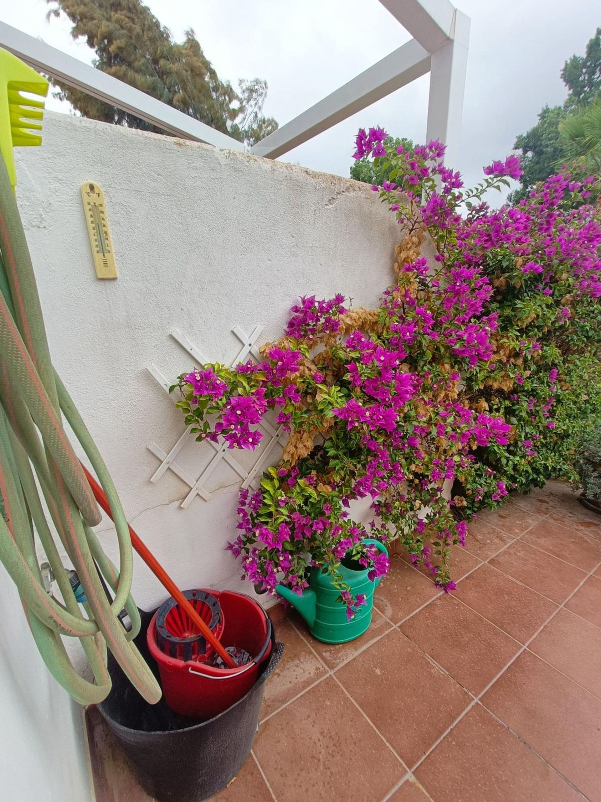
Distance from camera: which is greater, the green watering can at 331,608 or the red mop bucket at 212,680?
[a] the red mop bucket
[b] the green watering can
b
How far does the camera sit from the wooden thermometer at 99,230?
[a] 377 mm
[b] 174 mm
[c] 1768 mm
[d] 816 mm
d
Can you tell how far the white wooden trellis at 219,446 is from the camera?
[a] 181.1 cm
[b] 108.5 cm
b
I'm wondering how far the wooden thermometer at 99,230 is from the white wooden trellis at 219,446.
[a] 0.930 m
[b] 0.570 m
b
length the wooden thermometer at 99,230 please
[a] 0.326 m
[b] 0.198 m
b
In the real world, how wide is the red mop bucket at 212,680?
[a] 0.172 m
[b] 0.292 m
b
